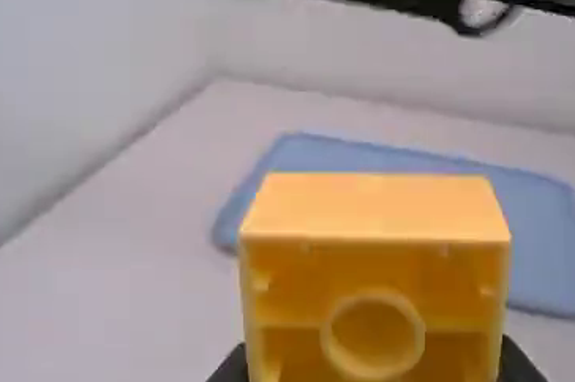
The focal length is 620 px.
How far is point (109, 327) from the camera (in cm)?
49.2
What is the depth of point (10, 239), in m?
0.580
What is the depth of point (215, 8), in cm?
98.1
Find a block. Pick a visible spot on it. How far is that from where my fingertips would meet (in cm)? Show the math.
Where the fingertips would meet: at (373, 371), depth: about 9.5 cm
Block: at (376, 272), depth: about 7.1 cm
Ahead = object depth - fingertip depth = 7.1 - 9.5 = -2.4 cm
Right of the fingertips: about 0.0 cm
Down from the fingertips: about -2.0 cm
Distance = sqrt(ahead^2 + right^2 + down^2) = sqrt((-2.4)^2 + 0.0^2 + (-2.0)^2) = 3.1 cm
